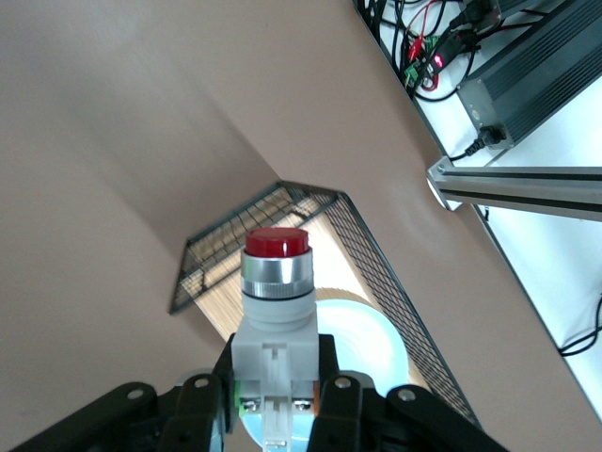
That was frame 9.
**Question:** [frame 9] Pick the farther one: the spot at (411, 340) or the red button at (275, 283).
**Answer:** spot at (411, 340)

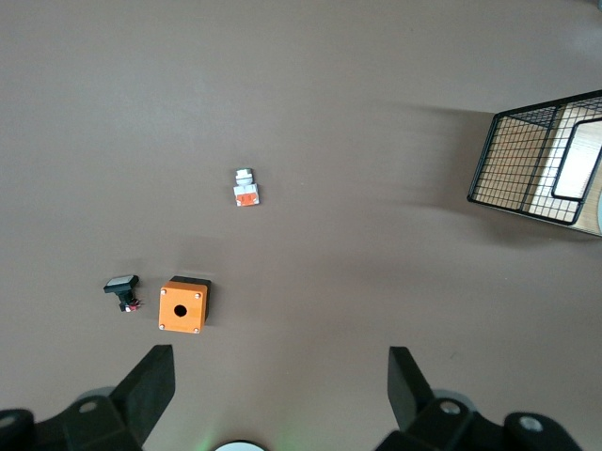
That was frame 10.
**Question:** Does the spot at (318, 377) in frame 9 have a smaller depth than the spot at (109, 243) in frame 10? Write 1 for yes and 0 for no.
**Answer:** 1

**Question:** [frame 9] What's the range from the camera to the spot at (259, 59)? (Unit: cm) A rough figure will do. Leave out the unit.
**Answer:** 48

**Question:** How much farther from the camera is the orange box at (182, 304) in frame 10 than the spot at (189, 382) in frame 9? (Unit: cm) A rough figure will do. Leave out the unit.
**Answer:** 50

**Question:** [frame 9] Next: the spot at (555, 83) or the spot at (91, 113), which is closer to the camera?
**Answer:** spot at (91, 113)

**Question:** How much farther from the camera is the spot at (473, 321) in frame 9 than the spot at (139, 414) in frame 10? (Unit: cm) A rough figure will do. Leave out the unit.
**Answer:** 51

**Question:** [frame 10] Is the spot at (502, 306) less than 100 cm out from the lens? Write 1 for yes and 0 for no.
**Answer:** 1

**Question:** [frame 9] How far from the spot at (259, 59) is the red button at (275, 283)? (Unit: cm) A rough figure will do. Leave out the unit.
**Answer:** 43

